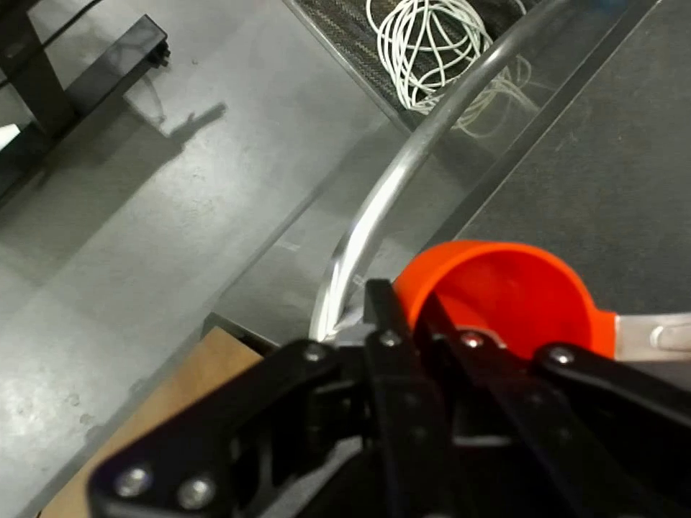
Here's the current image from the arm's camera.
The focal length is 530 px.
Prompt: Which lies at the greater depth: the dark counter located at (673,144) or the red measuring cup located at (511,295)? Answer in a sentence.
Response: When the dark counter located at (673,144) and the red measuring cup located at (511,295) are compared by camera distance, the farther is the dark counter.

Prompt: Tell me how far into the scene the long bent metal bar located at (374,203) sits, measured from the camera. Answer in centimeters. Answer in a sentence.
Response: The long bent metal bar located at (374,203) sits 44.7cm from the camera.

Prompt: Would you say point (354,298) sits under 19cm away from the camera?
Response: no

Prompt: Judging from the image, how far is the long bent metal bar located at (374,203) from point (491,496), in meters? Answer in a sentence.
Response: The 3D distance between the long bent metal bar located at (374,203) and point (491,496) comes to 0.373m.

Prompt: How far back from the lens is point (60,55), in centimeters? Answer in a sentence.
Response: Point (60,55) lies at roughly 105.1cm from the camera.

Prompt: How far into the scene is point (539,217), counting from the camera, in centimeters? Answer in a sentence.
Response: From the lens, point (539,217) is about 40.1cm away.

